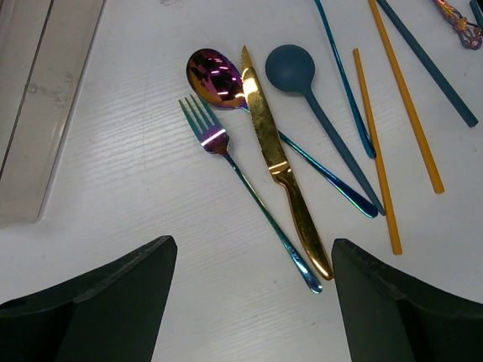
Input: If the photo were a map with north at the top, would the thin blue chopstick at [447, 88] be north of the orange chopstick at [381, 174]?
Options: no | yes
Output: yes
Input: After giving the photo a quarter turn to the left, is the gripper above or below the thin blue chopstick at [447, 88]?
Options: above | below
Output: below
Input: On a centred gripper, which side is a bumper pad against the orange chopstick at [381, 174] least needed, left or right?
Options: right | left
Output: left
